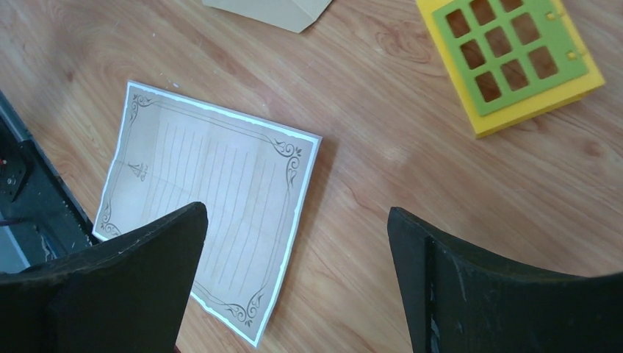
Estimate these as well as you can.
- lateral correction for the sheet at (204,154): 9.9 centimetres left.
- forward reach from the jaw tips to the sheet at (204,154): 13.6 centimetres.
